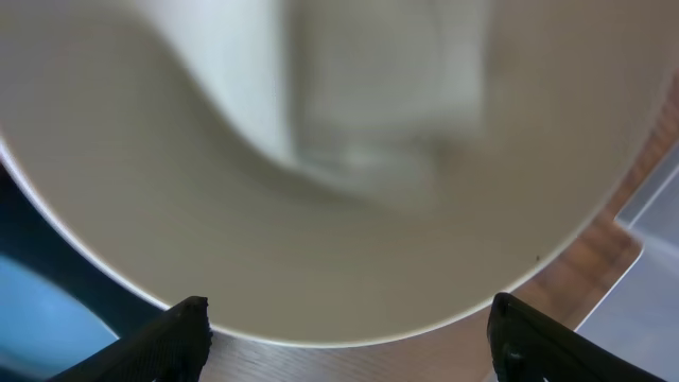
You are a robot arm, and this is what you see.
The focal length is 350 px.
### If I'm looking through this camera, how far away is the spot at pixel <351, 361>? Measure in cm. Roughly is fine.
roughly 20 centimeters

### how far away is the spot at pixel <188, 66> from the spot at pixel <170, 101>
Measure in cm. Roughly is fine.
roughly 2 centimeters

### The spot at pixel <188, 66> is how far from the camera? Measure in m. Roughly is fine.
roughly 0.14 meters

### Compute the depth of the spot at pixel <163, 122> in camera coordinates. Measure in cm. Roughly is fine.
roughly 12 centimeters

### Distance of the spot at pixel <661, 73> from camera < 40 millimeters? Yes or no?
no

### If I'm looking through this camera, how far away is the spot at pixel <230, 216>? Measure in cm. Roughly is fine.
roughly 13 centimeters

